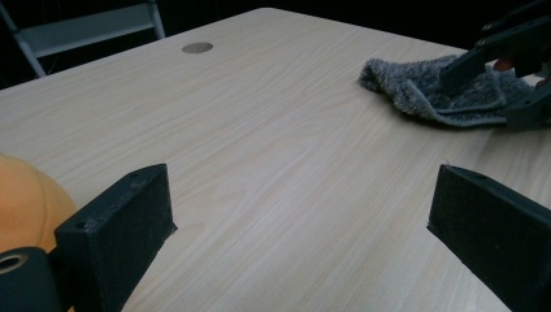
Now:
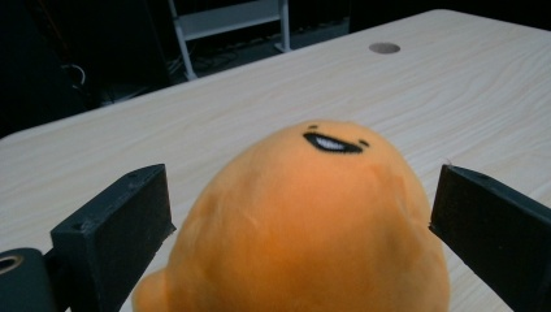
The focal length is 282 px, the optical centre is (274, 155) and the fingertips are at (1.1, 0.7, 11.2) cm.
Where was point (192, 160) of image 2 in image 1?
out of view
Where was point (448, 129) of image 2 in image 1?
[226, 122]
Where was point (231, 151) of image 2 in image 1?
out of view
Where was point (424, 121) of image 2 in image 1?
[206, 117]
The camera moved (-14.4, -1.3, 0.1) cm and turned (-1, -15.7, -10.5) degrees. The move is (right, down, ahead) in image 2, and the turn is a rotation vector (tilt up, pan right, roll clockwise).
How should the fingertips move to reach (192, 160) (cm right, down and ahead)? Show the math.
Same point in image 1: out of view, so can't triangulate
Estimated depth: about 28.5 cm
Right of the camera = (x - centre x) * depth / focal length = (192 - 274) * 28.5 / 282 = -8.3 cm
Down from the camera = (y - centre y) * depth / focal length = (160 - 155) * 28.5 / 282 = 0.5 cm
From the fingertips = (right, down, depth) - fingertips = (-8.3, 0.5, 28.5) - (1.1, 0.7, 11.2) = (-9.4, -0.2, 17.3) cm
Would closing now pinch that exact spot? no
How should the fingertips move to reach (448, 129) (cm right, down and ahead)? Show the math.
Same point in image 1: (226, 122)
Lens distortion: small
Without the rotation = (226, 122) rotated by (1, 15.7, 10.5) degrees = (311, 116)
Shift in x = 311 - 448 = -137 px
Pixels from centre = 311 - 274 = 37 px
Depth = (focal length * move right - pixels from centre * move ahead) / shift = (282 * (-14.4) - 37 * 0.1) / (-137) = (-4060.8 - 3.7) / (-137) = -4064.5 / (-137) = 29.7 cm
Right of the camera: about 18.6 cm
Down from the camera: about -2.8 cm
From the fingertips = (right, down, depth) - fingertips = (18.6, -2.8, 29.7) - (1.1, 0.7, 11.2) = (17.5, -3.5, 18.5) cm
Would closing now pinch that exact spot? no
